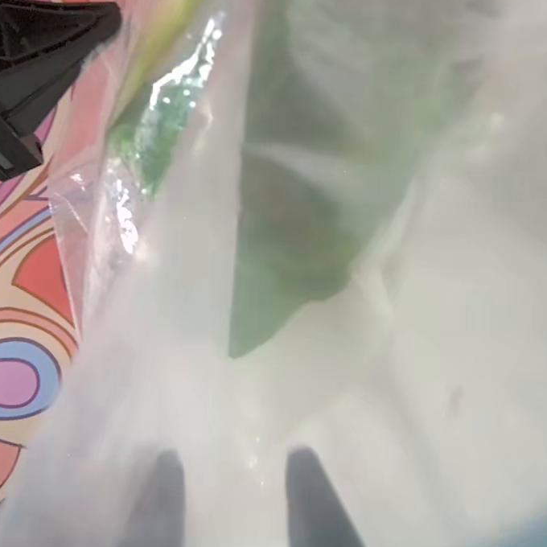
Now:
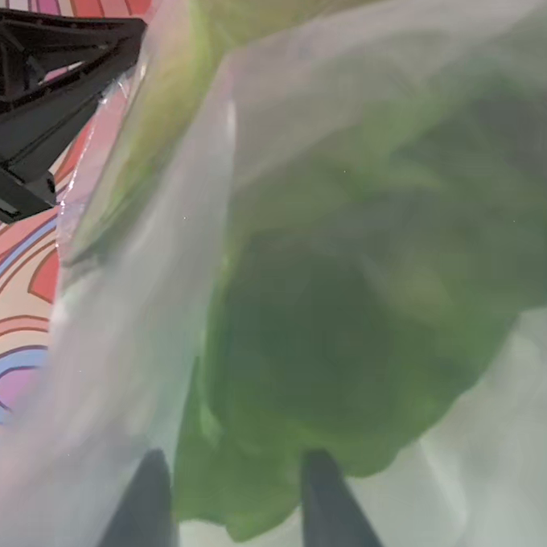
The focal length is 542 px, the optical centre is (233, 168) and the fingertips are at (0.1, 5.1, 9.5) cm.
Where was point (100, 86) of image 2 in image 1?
[82, 52]
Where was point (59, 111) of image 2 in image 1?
[49, 70]
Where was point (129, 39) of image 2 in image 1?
[106, 16]
